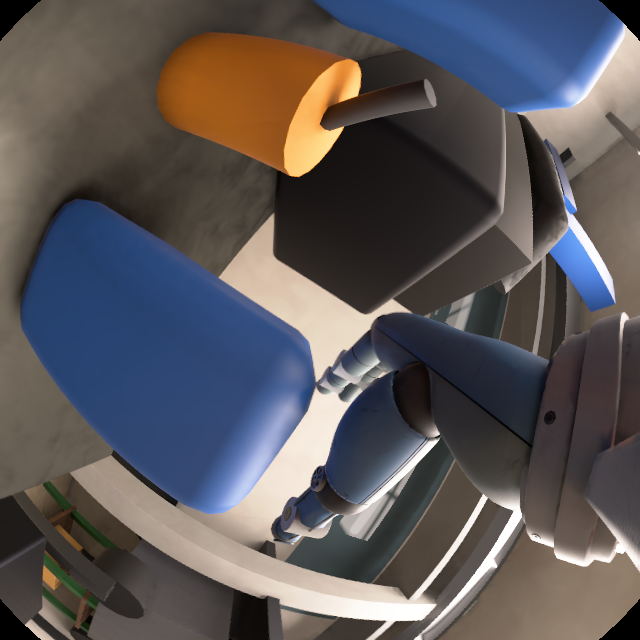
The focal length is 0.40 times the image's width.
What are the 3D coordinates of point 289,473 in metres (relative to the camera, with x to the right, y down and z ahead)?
(-0.221, 1.113, 1.619)

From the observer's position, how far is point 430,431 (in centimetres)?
10.0

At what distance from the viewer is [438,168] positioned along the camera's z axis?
0.844ft

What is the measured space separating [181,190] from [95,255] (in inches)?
7.56

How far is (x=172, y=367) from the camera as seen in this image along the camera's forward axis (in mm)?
101

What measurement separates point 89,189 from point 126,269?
0.125 meters

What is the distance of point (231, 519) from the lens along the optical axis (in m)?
1.440

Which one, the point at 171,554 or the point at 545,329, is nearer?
the point at 171,554

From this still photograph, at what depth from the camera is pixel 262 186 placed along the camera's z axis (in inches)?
16.97

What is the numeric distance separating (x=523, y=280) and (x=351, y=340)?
1984 millimetres

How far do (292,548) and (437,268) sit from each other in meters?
2.195

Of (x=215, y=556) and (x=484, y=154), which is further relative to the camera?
(x=215, y=556)

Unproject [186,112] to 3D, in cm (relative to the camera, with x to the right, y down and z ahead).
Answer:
(-10.5, -16.3, 13.5)

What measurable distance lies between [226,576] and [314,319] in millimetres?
1839

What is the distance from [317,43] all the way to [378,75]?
129 mm

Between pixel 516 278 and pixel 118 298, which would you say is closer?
pixel 118 298

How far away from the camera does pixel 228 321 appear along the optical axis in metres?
0.113

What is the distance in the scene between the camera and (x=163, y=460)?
10.0 cm

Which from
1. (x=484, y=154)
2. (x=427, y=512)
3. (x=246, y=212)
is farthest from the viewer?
(x=427, y=512)

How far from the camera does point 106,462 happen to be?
95.2 cm

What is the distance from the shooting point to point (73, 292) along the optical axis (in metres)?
0.098

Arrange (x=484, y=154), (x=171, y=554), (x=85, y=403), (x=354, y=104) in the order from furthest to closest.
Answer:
(x=171, y=554) → (x=484, y=154) → (x=354, y=104) → (x=85, y=403)

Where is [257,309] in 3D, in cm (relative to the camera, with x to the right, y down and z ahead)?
(-4.1, -0.7, 16.5)
